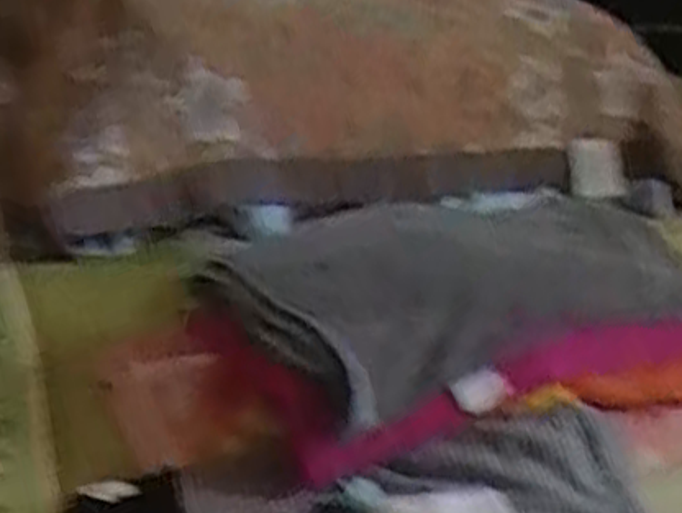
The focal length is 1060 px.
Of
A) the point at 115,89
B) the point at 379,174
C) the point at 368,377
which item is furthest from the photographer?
the point at 379,174

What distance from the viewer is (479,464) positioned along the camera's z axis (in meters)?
0.57

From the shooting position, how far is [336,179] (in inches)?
35.37

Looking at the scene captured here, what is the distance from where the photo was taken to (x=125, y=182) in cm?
80.1

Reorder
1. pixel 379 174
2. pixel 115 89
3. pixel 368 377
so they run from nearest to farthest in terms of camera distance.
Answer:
1. pixel 368 377
2. pixel 115 89
3. pixel 379 174

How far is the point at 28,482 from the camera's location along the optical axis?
1.924 ft

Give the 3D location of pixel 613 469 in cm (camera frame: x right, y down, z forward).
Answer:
(15.2, 11.8, 58.9)

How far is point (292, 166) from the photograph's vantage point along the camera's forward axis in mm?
854

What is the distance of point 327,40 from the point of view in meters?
0.88

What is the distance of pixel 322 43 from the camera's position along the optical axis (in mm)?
864

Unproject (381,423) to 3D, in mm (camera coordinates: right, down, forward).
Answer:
(21, 87, 548)

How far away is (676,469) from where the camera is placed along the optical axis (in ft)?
2.03

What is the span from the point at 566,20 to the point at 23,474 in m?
0.69

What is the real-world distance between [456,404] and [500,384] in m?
0.03

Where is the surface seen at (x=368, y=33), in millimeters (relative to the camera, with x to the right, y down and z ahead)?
(23, -192, 911)

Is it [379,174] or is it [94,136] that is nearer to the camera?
[94,136]

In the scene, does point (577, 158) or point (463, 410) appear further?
point (577, 158)

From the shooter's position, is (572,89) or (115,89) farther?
(572,89)

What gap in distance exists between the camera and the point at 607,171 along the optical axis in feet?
3.32

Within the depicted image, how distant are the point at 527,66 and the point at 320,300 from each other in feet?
1.48

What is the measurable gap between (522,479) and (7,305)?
0.38 meters

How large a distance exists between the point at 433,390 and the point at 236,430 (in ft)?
0.38

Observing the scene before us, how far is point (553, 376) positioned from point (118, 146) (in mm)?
374
